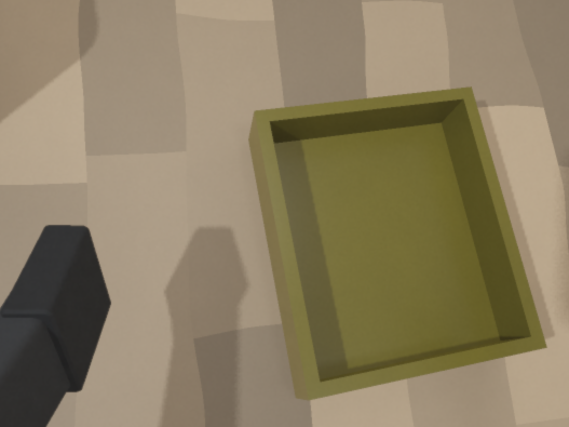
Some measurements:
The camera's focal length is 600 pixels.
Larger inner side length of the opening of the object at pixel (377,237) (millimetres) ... 66
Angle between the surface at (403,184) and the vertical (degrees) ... 90
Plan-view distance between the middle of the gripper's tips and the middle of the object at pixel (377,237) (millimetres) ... 24
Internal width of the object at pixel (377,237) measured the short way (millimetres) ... 56
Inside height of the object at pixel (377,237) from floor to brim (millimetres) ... 17
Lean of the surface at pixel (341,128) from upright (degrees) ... 0
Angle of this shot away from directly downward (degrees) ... 17
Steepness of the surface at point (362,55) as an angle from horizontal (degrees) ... 0
